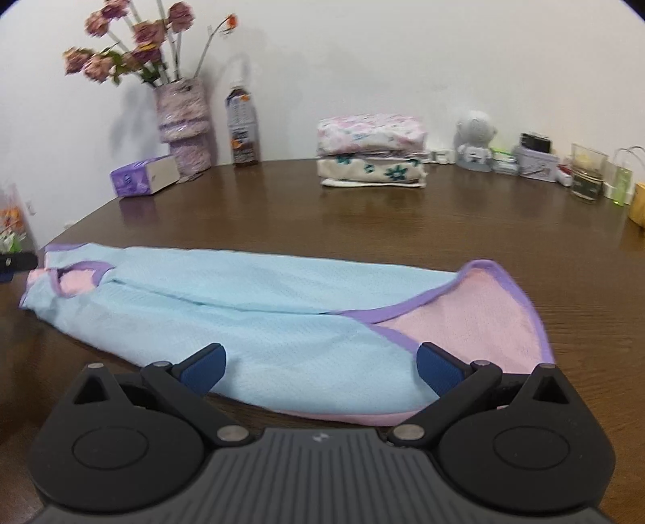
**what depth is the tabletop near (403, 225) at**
Around 0.333 m.

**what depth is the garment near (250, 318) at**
Around 0.206 m.

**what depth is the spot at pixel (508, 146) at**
Around 0.573 m.

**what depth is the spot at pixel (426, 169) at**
Around 0.547 m.

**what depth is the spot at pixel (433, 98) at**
Around 0.563 m.

